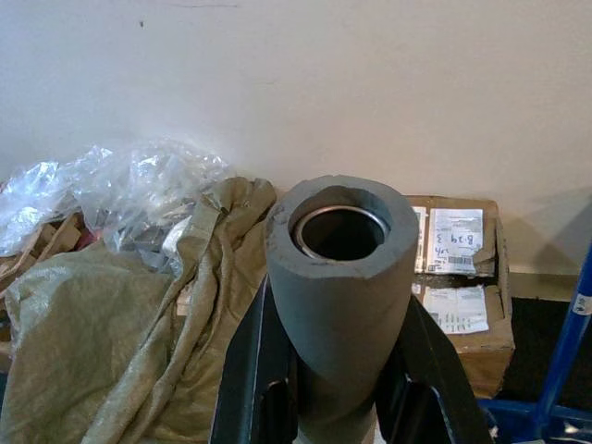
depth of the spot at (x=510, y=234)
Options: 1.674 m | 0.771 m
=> 0.771 m
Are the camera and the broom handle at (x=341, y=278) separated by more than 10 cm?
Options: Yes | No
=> No
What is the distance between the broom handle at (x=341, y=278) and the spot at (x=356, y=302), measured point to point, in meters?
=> 0.005 m.
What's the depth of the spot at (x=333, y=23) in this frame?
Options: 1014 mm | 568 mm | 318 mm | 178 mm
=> 568 mm
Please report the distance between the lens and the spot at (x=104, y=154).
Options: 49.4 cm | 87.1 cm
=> 87.1 cm
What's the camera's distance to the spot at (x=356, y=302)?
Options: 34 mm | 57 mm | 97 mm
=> 57 mm
